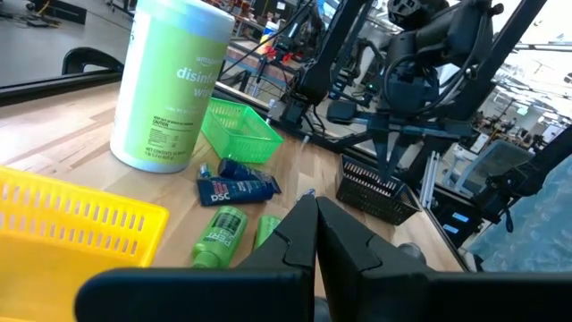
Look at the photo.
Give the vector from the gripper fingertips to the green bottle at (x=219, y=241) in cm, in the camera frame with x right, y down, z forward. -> (-8.0, 5.9, 18.5)
